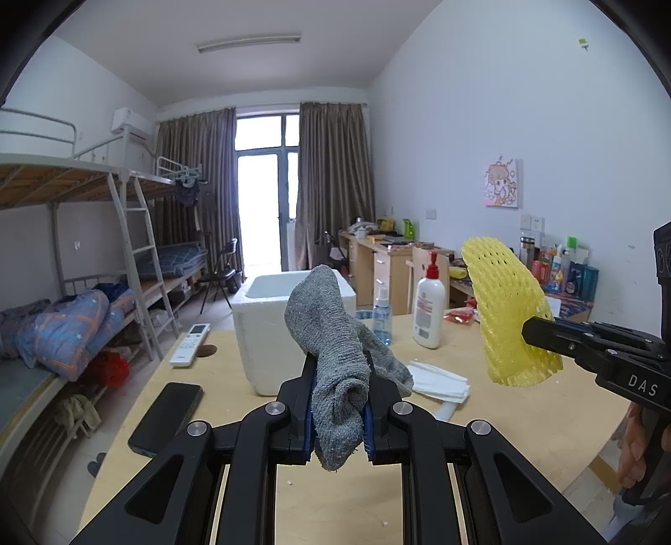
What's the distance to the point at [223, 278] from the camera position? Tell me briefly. The point at [223, 278] sits about 2.62m away.
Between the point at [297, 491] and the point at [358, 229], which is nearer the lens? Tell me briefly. The point at [297, 491] is in front.
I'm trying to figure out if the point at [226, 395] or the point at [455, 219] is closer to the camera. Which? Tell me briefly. I'd say the point at [226, 395].
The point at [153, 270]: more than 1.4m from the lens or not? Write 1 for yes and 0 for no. 1
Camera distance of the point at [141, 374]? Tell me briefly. Somewhere near 1.42m.
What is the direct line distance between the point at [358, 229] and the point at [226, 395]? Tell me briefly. Somewhere around 2.64m.
